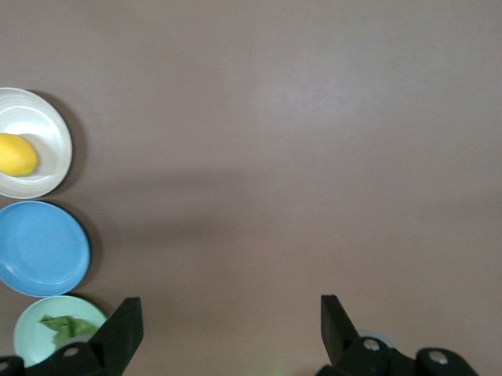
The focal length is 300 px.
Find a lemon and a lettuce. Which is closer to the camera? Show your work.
Lemon: at (16, 153), depth ≈ 51.7 cm
Lettuce: at (67, 327), depth ≈ 61.0 cm
Comparison: 51.7 < 61.0
Answer: lemon
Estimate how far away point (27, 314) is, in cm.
60.1
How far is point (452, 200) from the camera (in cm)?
57.6
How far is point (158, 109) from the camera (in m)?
0.55
